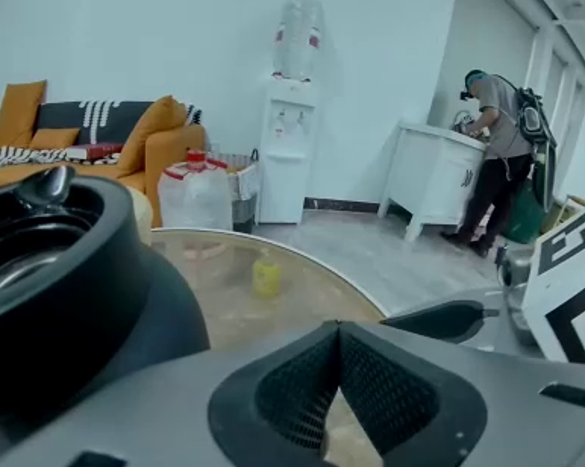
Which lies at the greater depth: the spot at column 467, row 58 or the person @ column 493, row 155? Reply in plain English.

As for the spot at column 467, row 58 and the person @ column 493, row 155, the farther away is the spot at column 467, row 58.

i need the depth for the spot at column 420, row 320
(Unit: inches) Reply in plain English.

The depth of the spot at column 420, row 320 is 6.2 inches.

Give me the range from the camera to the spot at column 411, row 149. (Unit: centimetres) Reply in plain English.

The spot at column 411, row 149 sits 141.6 centimetres from the camera.

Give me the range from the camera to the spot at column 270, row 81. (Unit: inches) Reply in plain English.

The distance from the camera to the spot at column 270, row 81 is 43.3 inches.

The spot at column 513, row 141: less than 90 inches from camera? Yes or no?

yes

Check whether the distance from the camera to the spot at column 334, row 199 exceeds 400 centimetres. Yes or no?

no

